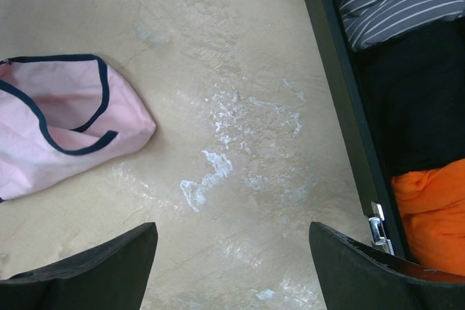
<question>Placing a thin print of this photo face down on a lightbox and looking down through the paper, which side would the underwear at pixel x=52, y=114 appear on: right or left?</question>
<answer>right</answer>
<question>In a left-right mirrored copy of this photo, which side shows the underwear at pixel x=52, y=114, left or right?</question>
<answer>right</answer>
